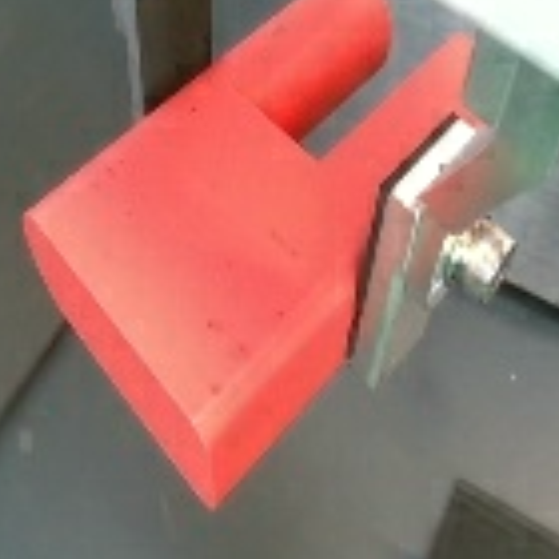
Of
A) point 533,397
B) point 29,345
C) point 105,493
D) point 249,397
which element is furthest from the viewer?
point 533,397

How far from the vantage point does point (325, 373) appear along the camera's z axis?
0.457 feet

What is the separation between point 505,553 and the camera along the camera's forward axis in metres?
0.26

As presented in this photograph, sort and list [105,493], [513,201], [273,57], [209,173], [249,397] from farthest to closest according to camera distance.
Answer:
[513,201], [105,493], [273,57], [209,173], [249,397]

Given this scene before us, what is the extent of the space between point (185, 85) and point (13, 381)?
0.19m

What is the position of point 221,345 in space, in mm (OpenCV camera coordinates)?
(-11, 10, 121)

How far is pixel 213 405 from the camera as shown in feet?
0.38

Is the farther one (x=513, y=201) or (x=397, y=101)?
(x=513, y=201)

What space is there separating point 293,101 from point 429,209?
6.6 centimetres

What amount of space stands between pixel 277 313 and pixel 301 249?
1.4 cm

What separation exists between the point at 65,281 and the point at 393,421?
0.22m

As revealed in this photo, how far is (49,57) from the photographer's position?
1.108 feet

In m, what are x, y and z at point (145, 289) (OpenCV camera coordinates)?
(-0.028, 0.002, 0.127)

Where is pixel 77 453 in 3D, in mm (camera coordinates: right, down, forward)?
(-100, 64, 298)

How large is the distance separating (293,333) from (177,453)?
3.1 centimetres

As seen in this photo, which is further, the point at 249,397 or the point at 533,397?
the point at 533,397

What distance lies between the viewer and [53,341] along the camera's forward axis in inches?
12.94

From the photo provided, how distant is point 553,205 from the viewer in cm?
35.6

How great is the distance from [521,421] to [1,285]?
0.886 ft

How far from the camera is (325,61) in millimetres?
176

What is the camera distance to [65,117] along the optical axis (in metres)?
0.34

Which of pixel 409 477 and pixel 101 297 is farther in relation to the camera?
pixel 409 477

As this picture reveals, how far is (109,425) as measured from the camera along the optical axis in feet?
1.01
